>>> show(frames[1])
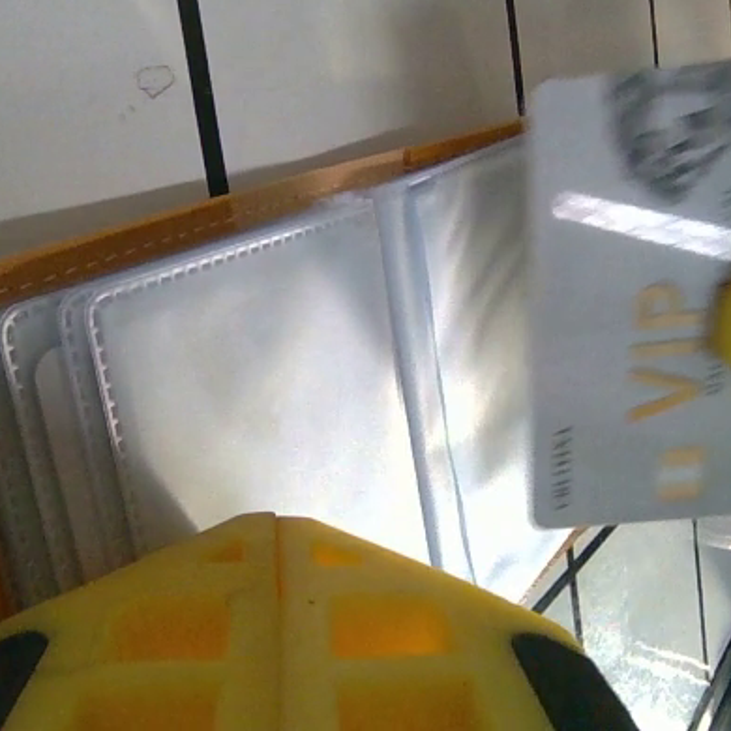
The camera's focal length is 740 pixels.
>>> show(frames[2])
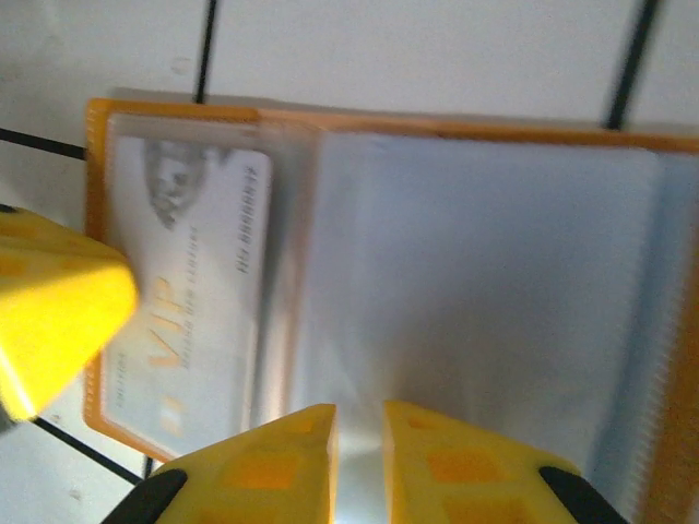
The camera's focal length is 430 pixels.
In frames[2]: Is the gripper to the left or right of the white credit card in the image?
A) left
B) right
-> B
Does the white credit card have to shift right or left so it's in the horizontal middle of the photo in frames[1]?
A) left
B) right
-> A
